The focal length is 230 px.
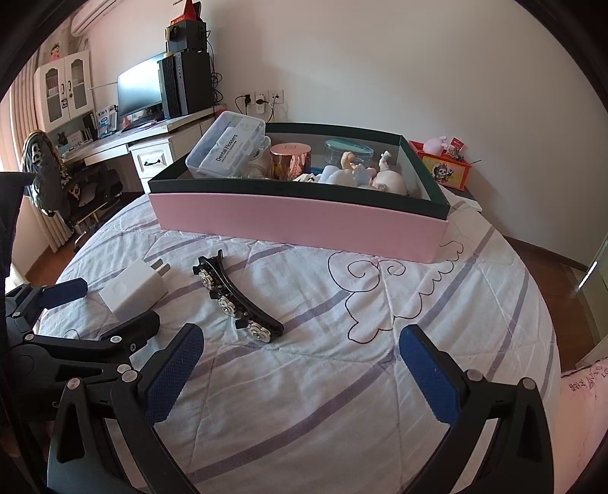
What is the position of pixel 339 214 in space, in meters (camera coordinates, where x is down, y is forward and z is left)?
(-0.035, 0.174, -0.030)

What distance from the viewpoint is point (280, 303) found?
0.16 m

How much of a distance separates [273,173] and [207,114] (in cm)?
112.2

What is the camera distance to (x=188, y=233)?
0.22 meters

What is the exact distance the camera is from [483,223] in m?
0.23

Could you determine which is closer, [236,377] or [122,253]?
[236,377]

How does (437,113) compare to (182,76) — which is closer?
(182,76)

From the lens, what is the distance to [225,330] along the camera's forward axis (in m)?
0.14

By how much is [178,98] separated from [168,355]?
4.209ft

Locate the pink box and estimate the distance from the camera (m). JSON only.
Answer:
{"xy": [296, 224], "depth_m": 0.189}

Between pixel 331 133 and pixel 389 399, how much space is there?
0.36 m

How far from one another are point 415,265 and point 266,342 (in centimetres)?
13.5

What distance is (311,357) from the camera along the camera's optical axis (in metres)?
0.13

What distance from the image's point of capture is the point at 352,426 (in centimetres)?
9.8

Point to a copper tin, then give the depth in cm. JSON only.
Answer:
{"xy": [291, 159], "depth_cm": 22.8}

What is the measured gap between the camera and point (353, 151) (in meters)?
0.29

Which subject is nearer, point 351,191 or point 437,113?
point 351,191

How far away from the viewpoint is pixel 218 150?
8.50 inches

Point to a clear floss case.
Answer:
[226,150]

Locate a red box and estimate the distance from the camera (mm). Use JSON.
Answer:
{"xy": [444, 170], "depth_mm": 964}

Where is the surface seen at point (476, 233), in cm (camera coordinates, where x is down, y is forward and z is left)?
(-3.1, 21.2, -20.4)

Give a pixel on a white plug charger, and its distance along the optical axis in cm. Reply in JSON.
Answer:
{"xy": [136, 287], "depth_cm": 14.0}
